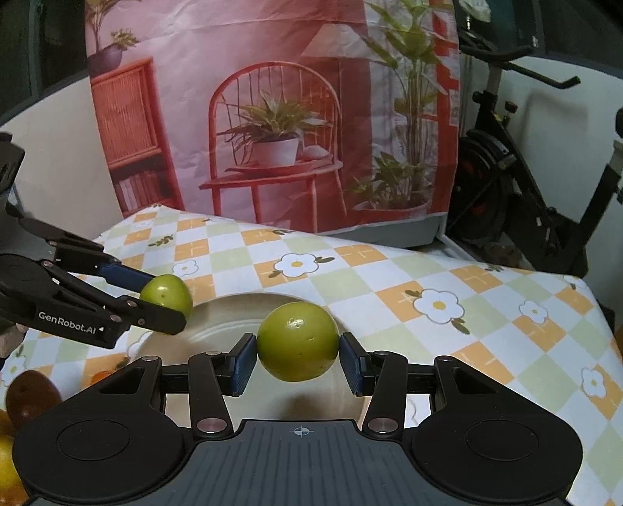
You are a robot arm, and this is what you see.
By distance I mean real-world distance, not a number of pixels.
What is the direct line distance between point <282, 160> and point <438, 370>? Roughly 86.6 cm.
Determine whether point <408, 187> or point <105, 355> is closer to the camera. Point <105, 355>.
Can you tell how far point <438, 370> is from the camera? Roughly 8.0 cm.
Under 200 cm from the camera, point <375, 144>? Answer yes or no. Yes.
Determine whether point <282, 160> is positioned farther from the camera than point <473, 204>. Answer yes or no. No.
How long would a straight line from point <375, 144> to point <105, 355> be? Roughly 95.2 cm.
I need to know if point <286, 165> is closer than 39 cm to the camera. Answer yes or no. No.
